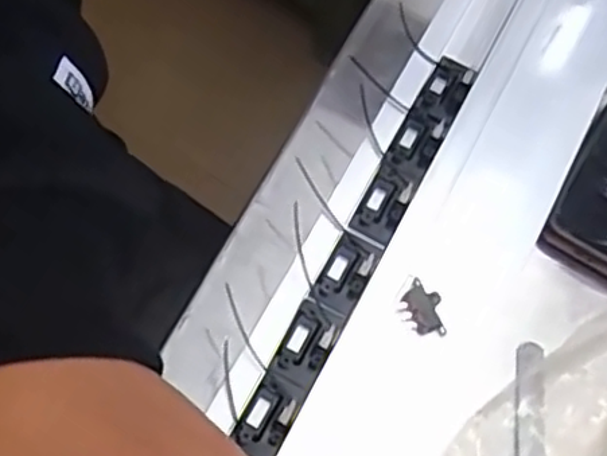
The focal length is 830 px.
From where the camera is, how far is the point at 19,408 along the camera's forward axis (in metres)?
0.220

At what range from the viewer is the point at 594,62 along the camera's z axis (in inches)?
25.31

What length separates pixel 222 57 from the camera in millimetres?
1452

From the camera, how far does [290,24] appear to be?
51.79 inches

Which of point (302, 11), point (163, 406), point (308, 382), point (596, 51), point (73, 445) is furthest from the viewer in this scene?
point (302, 11)

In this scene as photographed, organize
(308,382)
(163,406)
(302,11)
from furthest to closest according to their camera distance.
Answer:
(302,11)
(308,382)
(163,406)

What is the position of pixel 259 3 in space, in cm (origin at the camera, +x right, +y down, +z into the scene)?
(-7.3, -36.6, 134.3)

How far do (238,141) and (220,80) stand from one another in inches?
4.67

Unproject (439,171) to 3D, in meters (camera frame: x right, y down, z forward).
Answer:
(0.123, -0.052, 0.761)

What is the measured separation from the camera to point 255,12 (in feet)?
4.462

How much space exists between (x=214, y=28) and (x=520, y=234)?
0.832 metres

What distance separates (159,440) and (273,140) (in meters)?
1.258

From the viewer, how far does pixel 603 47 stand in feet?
2.066

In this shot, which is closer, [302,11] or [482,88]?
[482,88]

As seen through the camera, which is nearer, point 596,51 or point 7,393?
point 7,393

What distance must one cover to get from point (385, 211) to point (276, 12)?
1070mm

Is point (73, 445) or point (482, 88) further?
point (482, 88)

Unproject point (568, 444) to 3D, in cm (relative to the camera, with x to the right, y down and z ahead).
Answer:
(9.9, 8.1, 31.6)

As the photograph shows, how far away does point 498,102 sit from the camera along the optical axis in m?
0.712

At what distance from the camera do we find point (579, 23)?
24.42 inches

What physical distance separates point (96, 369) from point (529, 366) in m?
0.170

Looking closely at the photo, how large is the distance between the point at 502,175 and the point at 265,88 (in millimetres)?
749

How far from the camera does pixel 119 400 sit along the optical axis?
233 mm
